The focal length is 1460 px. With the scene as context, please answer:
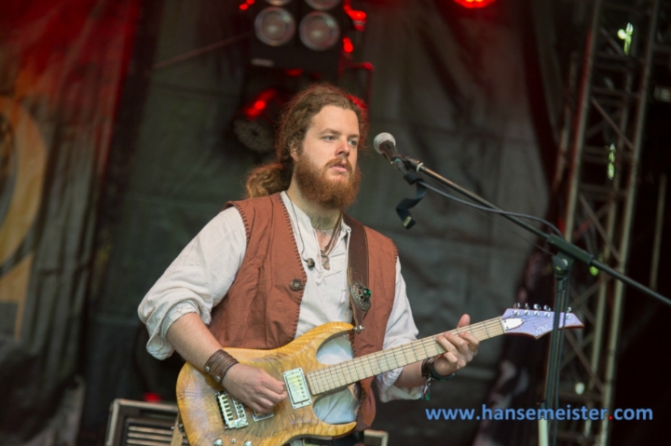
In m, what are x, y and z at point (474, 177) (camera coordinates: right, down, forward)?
(1.01, -0.33, 10.60)

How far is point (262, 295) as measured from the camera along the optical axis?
5898mm

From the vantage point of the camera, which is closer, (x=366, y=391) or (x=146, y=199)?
(x=366, y=391)

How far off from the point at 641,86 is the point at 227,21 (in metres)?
2.93

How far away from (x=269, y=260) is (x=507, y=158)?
194 inches

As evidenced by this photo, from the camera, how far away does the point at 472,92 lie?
10.7 meters

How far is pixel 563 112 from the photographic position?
1057 centimetres

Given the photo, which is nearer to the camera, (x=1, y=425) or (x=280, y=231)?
(x=280, y=231)

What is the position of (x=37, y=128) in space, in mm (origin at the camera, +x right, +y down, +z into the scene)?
(-1973, -624, 9680)

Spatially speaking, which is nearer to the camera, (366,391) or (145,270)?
(366,391)

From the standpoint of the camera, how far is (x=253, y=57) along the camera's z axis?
9719 mm

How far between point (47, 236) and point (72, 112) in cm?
85

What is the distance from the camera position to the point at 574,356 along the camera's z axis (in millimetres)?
9977

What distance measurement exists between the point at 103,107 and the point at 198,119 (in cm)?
70

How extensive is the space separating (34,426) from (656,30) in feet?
16.5

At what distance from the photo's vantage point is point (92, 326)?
962 cm

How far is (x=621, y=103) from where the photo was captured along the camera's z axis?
405 inches

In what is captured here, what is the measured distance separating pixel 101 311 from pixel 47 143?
117 cm

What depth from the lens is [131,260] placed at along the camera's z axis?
980 cm

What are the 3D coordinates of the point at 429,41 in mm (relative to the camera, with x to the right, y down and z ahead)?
(683, -1325, 10648)

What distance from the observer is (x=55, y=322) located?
947 cm
